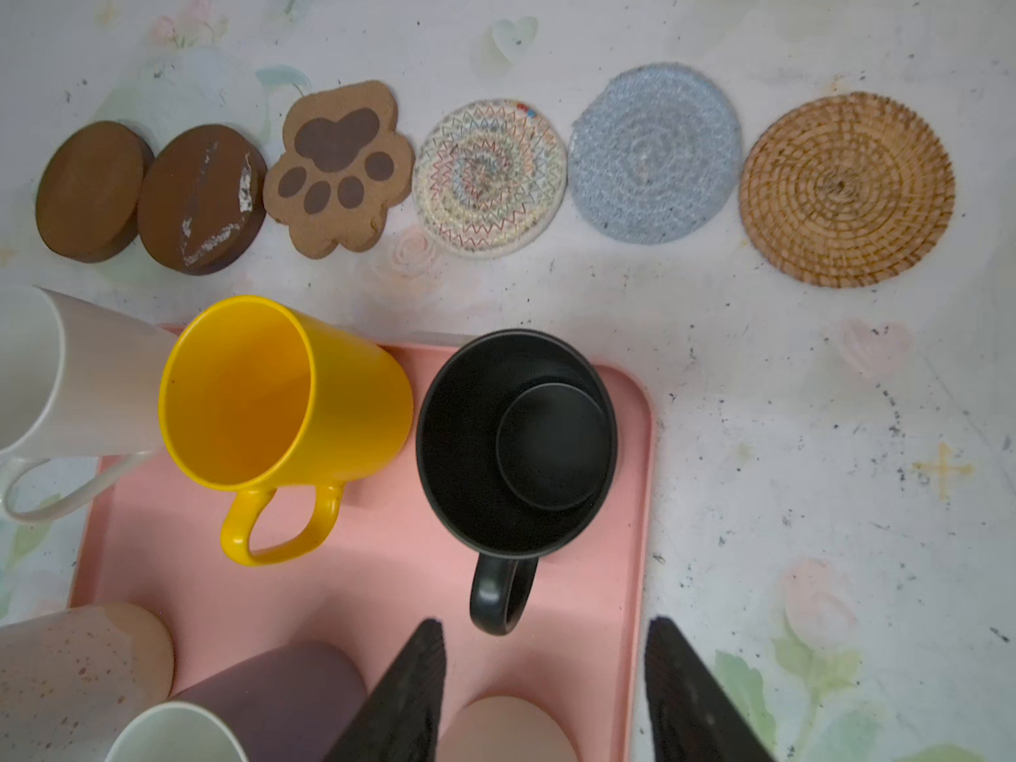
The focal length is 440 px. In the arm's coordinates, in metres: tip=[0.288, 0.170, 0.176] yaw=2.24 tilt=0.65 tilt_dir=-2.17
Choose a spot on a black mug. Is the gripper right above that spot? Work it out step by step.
Black mug: pixel (516, 437)
Where the gripper would land: (603, 529)
Gap right in the picture ~ -0.051 m
Gap up in the picture ~ 0.049 m
Picture right, in the arm's axes = (cos(yaw), sin(yaw)) = (cos(2.24), sin(2.24)) = (-0.620, 0.784)
Picture up, in the arm's axes = (-sin(yaw), cos(yaw)) = (-0.784, -0.620)
Move = gap right * picture right + gap up * picture up = -0.051 * (-0.620, 0.784) + 0.049 * (-0.784, -0.620) = (-0.007, -0.070) m
Target = tip + move = (0.288, 0.170) + (-0.007, -0.070) = (0.281, 0.100) m
Distance to move = sqrt((-0.007)**2 + (-0.070)**2) = 0.070 m
Lined up (within 0.02 m)? 0.070 >= 0.02, so no
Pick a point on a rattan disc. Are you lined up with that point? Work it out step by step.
Rattan disc: pixel (847, 188)
Where the gripper would land: (603, 529)
Gap right in the picture ~ 0.140 m
Gap up in the picture ~ 0.177 m
Picture right, in the arm's axes = (cos(yaw), sin(yaw)) = (cos(2.24), sin(2.24)) = (-0.620, 0.784)
Picture up, in the arm's axes = (-sin(yaw), cos(yaw)) = (-0.784, -0.620)
Move = gap right * picture right + gap up * picture up = 0.140 * (-0.620, 0.784) + 0.177 * (-0.784, -0.620) = (-0.226, 0.000) m
Target = tip + move = (0.288, 0.170) + (-0.226, 0.000) = (0.062, 0.170) m
Distance to move = sqrt((-0.226)**2 + 0.000**2) = 0.226 m
Lined up (within 0.02 m)? 0.226 >= 0.02, so no
